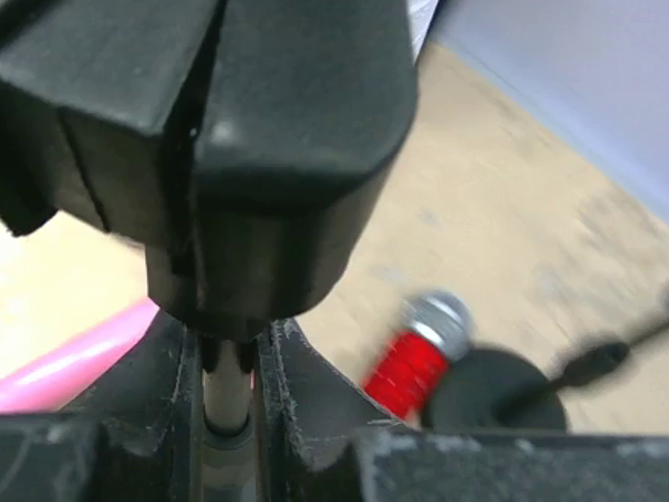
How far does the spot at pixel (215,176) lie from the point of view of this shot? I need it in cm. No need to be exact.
4

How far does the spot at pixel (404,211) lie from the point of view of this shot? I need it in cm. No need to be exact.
58

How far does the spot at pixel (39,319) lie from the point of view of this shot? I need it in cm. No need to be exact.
45

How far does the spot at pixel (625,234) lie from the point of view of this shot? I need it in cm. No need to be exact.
63

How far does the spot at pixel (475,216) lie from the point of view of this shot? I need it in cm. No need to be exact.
60

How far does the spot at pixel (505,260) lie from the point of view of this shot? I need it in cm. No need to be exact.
58

